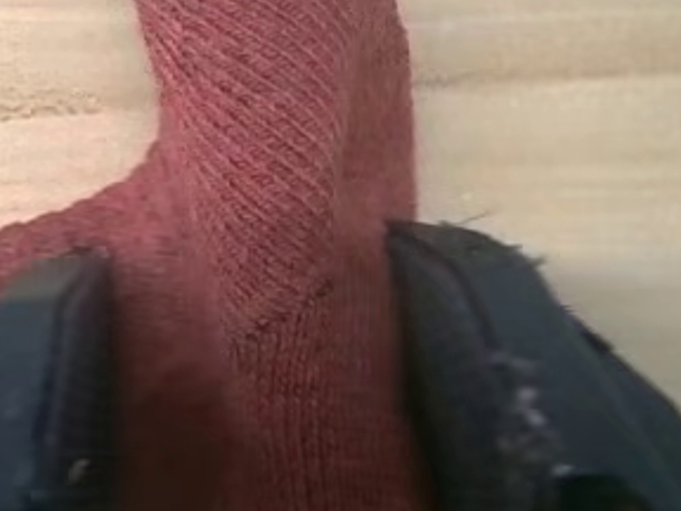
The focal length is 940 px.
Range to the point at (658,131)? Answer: I'd say 13.8 centimeters.
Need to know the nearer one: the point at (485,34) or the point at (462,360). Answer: The point at (462,360) is closest.
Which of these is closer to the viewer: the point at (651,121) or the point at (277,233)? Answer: The point at (277,233), by the look of it.
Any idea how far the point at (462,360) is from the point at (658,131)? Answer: They're about 7.2 centimeters apart.
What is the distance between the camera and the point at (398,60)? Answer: Approximately 12.0 centimeters.
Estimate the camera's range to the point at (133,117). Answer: It's roughly 13.2 centimeters from the lens.
